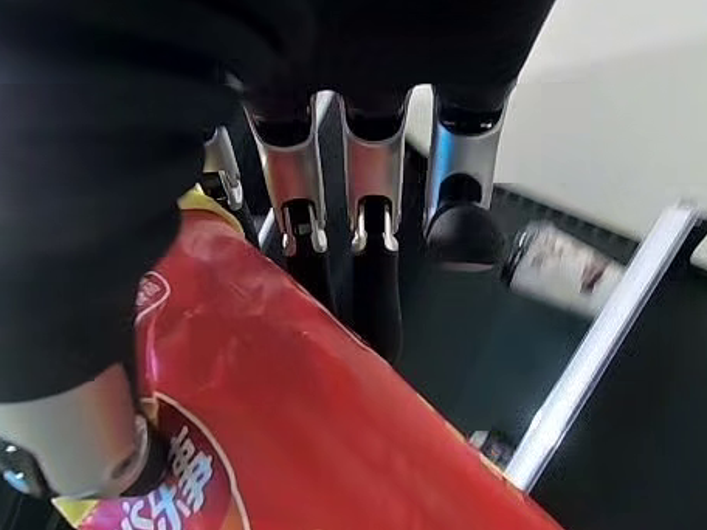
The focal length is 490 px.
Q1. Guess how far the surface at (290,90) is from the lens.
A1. 9.4 cm.

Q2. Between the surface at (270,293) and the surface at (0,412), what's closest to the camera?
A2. The surface at (0,412).

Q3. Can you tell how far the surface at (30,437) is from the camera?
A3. 7.4 cm.

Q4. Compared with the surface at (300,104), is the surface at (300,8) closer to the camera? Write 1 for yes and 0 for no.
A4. 1

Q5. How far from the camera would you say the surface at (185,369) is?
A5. 10.3 cm.

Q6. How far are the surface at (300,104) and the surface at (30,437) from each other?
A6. 7.8 cm.

